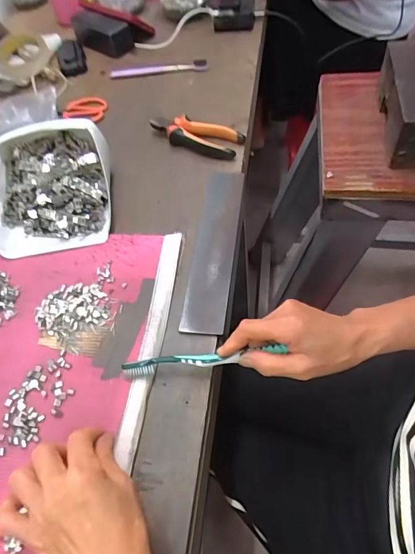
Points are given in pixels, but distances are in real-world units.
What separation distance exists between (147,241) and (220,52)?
46.4 centimetres

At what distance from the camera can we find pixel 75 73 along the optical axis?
0.773 meters

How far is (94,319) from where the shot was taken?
43.7 cm

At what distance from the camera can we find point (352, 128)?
634 mm

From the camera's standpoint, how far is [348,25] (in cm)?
98.0

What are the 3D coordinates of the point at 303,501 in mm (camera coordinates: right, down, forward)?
(126, 293, 512)

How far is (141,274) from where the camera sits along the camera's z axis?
46.6cm

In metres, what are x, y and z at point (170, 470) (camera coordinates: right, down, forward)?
(-0.033, 0.175, 0.355)

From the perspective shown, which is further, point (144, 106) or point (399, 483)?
point (144, 106)

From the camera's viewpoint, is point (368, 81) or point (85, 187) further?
point (368, 81)

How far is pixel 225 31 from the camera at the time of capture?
0.772m

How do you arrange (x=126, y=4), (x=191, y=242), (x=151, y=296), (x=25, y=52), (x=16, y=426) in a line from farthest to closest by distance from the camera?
(x=126, y=4) > (x=25, y=52) > (x=191, y=242) > (x=151, y=296) > (x=16, y=426)

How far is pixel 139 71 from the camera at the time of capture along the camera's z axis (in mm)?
734

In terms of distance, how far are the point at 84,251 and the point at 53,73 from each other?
45.7 cm

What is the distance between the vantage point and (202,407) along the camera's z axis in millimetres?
386

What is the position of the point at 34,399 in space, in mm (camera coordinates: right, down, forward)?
(-175, 123, 395)

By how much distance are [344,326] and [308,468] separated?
263mm

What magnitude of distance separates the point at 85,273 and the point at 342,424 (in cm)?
38.6

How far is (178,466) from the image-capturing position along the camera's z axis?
0.356m

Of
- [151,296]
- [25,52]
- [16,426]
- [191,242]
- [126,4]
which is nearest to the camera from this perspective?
[16,426]

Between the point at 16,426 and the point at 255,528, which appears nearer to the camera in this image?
the point at 16,426

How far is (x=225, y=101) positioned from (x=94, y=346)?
1.614ft

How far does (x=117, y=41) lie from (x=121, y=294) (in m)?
0.577
